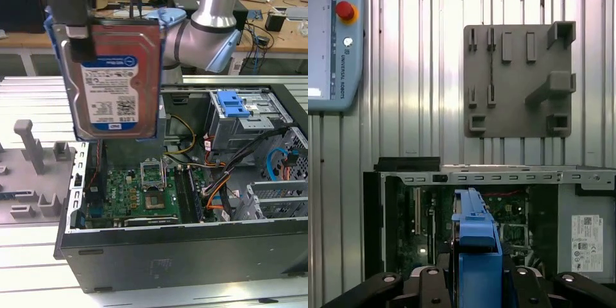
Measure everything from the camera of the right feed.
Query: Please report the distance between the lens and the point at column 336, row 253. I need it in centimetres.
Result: 50.5 cm
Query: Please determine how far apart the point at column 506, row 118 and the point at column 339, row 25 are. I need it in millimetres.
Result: 353 mm
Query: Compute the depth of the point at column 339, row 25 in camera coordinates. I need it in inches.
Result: 18.2 in
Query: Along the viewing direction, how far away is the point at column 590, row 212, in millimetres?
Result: 346 mm
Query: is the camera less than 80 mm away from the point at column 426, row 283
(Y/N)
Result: N
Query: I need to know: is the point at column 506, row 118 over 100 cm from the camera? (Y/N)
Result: N
